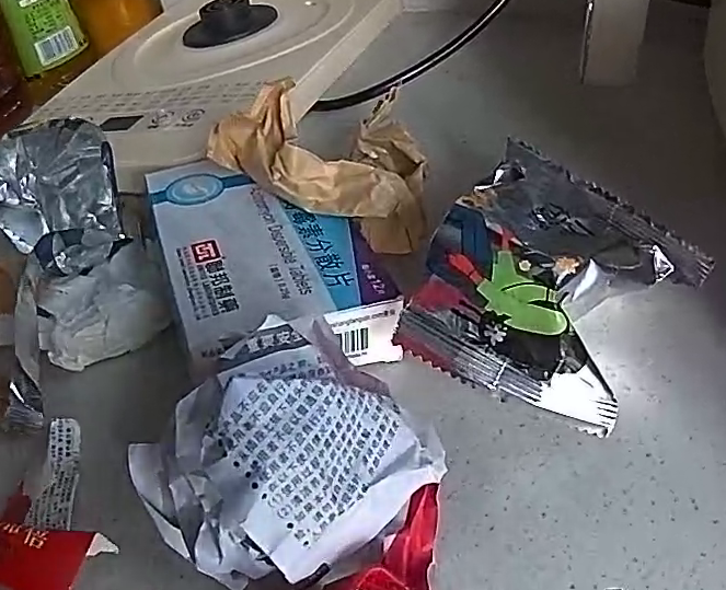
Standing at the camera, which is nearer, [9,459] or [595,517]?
[595,517]

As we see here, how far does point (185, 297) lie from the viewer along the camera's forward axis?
7.60 inches

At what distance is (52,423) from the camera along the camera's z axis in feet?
0.674

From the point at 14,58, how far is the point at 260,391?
0.399 metres

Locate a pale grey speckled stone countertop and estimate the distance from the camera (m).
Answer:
[603, 506], 0.159 m

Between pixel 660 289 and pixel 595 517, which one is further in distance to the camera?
pixel 660 289

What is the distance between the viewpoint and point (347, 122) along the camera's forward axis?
315 mm

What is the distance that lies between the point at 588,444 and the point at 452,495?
0.040 m

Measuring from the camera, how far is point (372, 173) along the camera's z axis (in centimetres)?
21.5

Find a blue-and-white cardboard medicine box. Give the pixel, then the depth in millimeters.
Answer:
(253,276), 199 millimeters

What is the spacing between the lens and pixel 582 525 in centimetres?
15.6

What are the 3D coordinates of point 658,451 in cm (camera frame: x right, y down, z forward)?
(8.1, 4.0, 16.7)

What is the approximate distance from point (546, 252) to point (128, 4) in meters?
0.377

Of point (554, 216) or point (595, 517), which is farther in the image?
point (554, 216)

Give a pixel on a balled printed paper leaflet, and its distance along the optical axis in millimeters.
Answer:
[297,462], 117 millimeters

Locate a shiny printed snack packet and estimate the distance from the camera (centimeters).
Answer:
(538, 298), 16.1 centimeters

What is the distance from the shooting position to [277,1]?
0.397m

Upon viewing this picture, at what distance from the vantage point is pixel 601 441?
173mm

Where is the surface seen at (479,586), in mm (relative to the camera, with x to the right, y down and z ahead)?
(28, 69, 149)

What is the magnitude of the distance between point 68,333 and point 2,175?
0.221 feet

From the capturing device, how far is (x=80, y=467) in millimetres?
195
